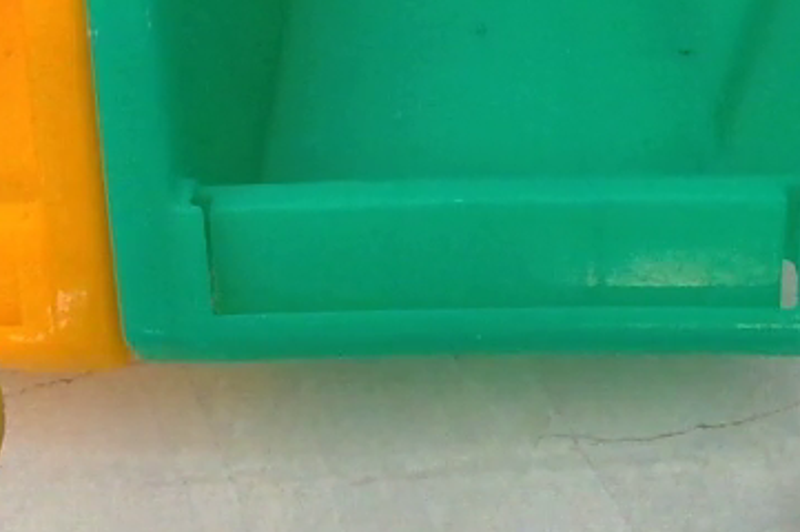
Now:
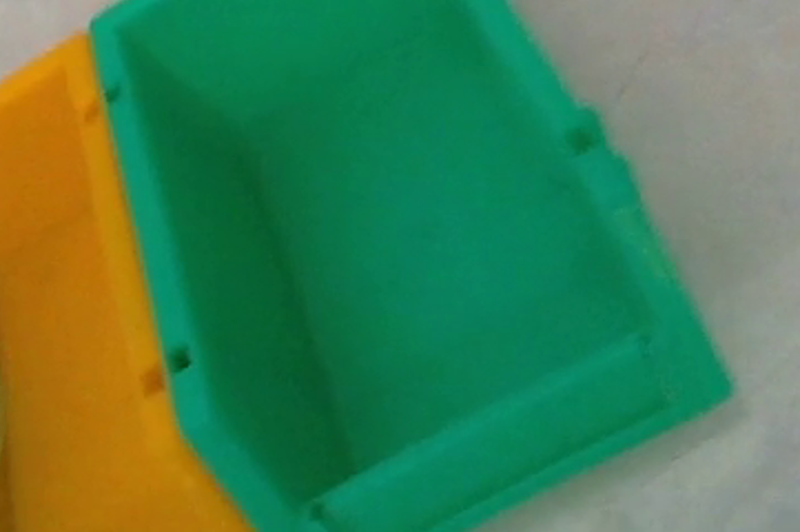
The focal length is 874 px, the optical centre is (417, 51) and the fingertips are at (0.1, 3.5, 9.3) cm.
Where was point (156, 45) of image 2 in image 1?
out of view
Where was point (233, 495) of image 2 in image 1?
[102, 93]
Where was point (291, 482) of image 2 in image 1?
[184, 147]
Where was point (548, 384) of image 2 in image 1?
[620, 185]
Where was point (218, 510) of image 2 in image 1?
[69, 90]
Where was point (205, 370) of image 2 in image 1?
out of view
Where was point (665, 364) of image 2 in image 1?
out of view
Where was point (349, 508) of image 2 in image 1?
[244, 221]
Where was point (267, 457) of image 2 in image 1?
[173, 85]
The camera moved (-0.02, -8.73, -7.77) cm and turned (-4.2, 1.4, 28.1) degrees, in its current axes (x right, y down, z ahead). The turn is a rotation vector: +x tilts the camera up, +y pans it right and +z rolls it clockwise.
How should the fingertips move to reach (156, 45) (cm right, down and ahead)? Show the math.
In image 1: out of view, so can't triangulate
Depth by eye ≈ 29.3 cm
Right of the camera = (x - centre x) · depth / focal length = (156 - 417) · 29.3 / 874 = -8.7 cm
Down from the camera = (y - centre y) · depth / focal length = (45 - 51) · 29.3 / 874 = -0.2 cm
From the fingertips = (right, down, depth) - fingertips = (-8.7, -0.2, 29.3) - (0.1, 3.5, 9.3) = (-8.8, -3.7, 20.0) cm
Between the fingers? no
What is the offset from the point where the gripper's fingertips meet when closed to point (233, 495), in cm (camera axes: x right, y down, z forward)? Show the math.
In image 1: (102, 93)
Lens distortion: small
Corrected for the turn = (102, 93) rotated by (4.2, -1.4, -28.1) degrees = (123, 180)
Disparity in y = 180 - 495 = -315 px
Pixels from centre = 180 - 51 = 129 px
Depth = (focal length · move down - pixels from centre · move ahead) / disparity = (874 · (-8.73) - 129 · (-7.77)) / (-315) = (-7630.02 - (-1002.33)) / (-315) = -6627.69 / (-315) = 21.0 cm
Right of the camera ≈ -4.5 cm
Down from the camera ≈ 10.8 cm
From the fingertips = (right, down, depth) - fingertips = (-4.5, 10.8, 21.0) - (0.1, 3.5, 9.3) = (-4.6, 7.3, 11.7) cm
Between the fingers? no
